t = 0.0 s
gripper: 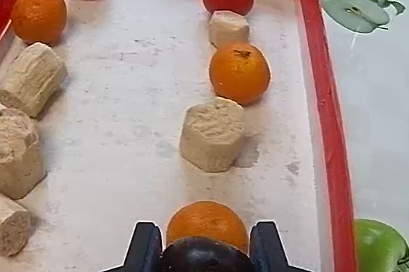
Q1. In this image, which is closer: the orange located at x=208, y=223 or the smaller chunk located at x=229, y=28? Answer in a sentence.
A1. The nearer one is the orange.

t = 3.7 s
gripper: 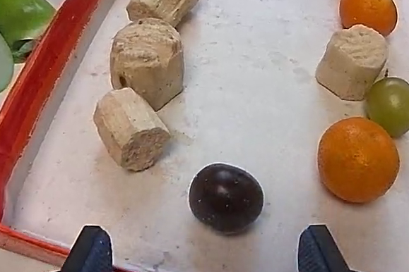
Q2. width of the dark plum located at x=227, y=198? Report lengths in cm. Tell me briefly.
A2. Approximately 2.8 centimeters.

